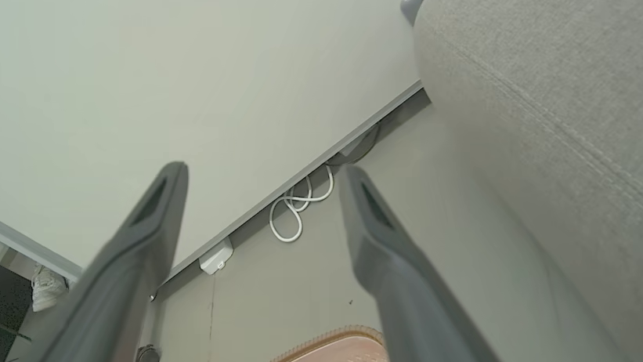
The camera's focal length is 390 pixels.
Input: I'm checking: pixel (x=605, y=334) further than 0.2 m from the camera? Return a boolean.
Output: true
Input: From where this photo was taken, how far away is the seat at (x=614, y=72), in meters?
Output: Depth: 0.227 m.
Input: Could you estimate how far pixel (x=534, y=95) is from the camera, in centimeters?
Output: Roughly 26.8 cm.
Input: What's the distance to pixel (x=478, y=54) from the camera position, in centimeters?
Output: I'd estimate 32.9 cm.
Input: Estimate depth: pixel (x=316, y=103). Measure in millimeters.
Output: About 778 mm.
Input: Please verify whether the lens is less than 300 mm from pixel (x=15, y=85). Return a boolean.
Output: false
